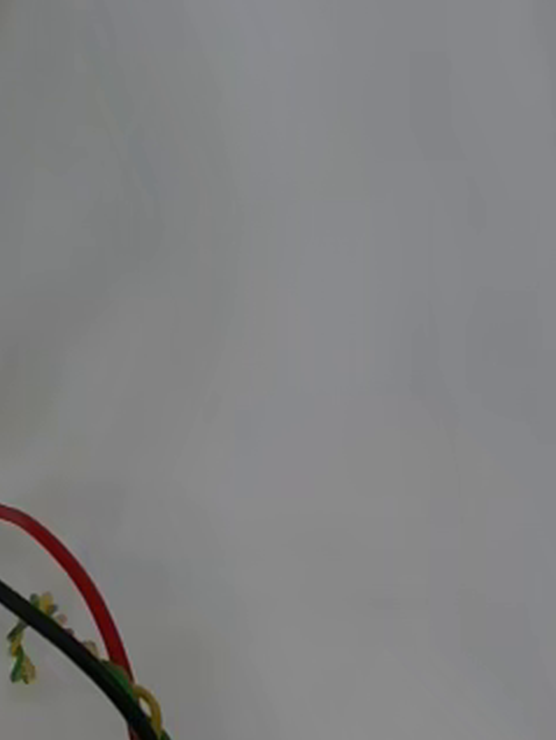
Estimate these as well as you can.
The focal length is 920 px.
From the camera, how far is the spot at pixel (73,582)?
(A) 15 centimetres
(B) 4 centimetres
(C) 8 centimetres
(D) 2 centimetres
(A)
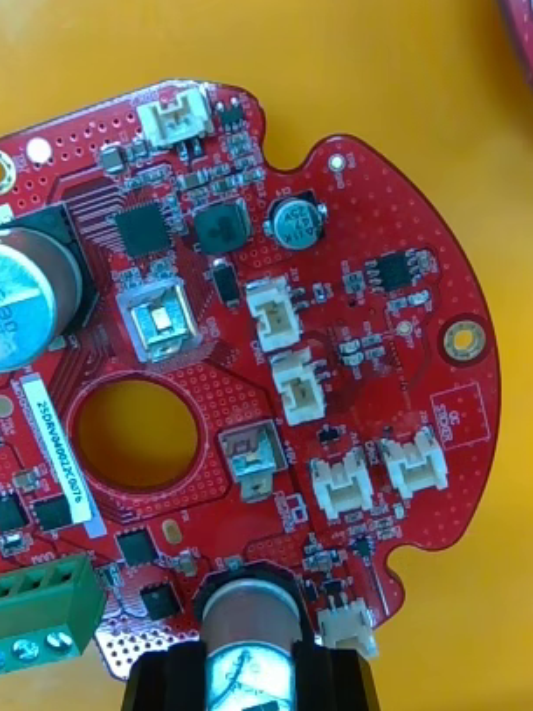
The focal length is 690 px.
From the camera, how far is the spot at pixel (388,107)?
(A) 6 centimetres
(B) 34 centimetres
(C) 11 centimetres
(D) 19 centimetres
(C)
